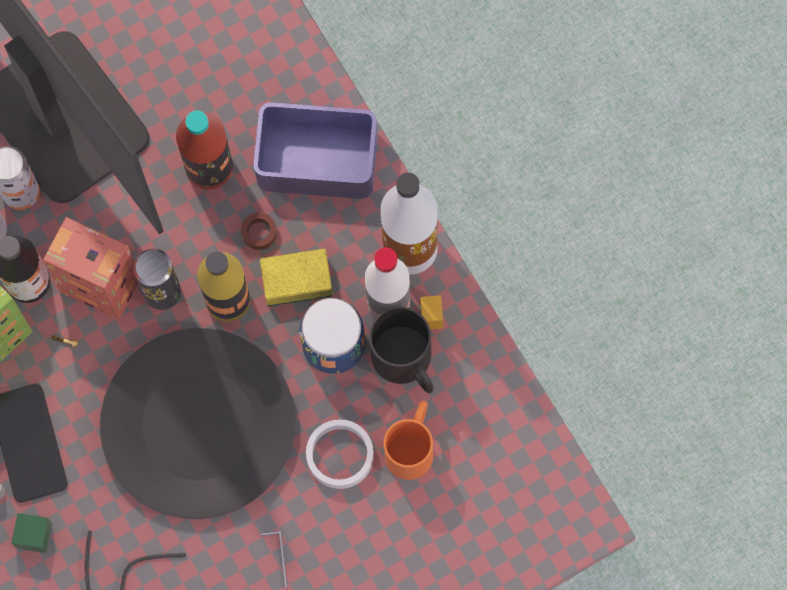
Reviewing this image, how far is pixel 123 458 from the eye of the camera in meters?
3.578

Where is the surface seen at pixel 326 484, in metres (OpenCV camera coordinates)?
(-0.092, 0.259, 3.567)

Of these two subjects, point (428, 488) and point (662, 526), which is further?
point (662, 526)

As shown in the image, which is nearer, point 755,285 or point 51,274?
point 51,274

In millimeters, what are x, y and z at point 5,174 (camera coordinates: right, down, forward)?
(-530, -165, 3563)

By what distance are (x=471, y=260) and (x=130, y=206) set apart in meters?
0.871

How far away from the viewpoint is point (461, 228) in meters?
4.410

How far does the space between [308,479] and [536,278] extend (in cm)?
92.4

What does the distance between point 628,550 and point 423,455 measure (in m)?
0.785

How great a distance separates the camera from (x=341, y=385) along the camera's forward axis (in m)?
3.614

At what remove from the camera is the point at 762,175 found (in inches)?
174.25

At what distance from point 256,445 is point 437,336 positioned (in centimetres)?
29.4

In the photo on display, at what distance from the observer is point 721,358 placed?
4343 millimetres

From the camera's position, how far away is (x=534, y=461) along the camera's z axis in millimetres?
3582

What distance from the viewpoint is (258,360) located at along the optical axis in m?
3.609

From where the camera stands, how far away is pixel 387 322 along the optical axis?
3587 millimetres
